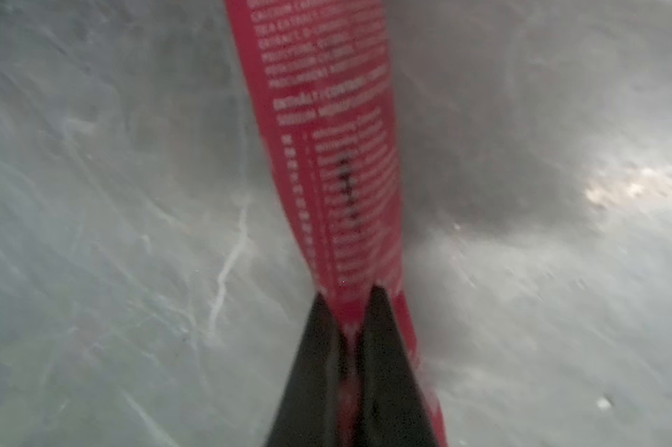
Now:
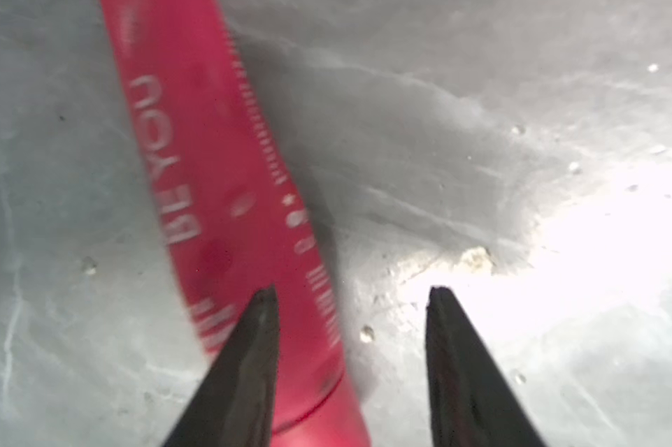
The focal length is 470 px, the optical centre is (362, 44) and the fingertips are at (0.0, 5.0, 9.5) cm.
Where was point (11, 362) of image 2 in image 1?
[223, 296]
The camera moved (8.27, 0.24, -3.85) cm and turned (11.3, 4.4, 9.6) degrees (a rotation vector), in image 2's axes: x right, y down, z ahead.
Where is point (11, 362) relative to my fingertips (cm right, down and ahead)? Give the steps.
Match in image 1: (223, 296)
Lens distortion: small
Corrected for the turn = (223, 296) rotated by (-11.3, -4.4, -9.6) degrees = (220, 468)
Disparity in x = 220 - 11 = 209 px
Pixels from centre = 220 - 362 = -142 px
Depth = (focal length * move right - pixels from centre * move ahead) / disparity = (470 * 8.27 - (-142) * (-3.85)) / 209 = (3886.9 - 546.7) / 209 = 3340.2 / 209 = 16.0 cm
Right of the camera ~ -12.0 cm
Down from the camera ~ 10.2 cm
Offset = (right, down, depth) - fingertips = (-12.0, 10.2, 16.0) - (0.0, 5.0, 9.5) = (-12.0, 5.2, 6.5) cm
Between the fingers? no
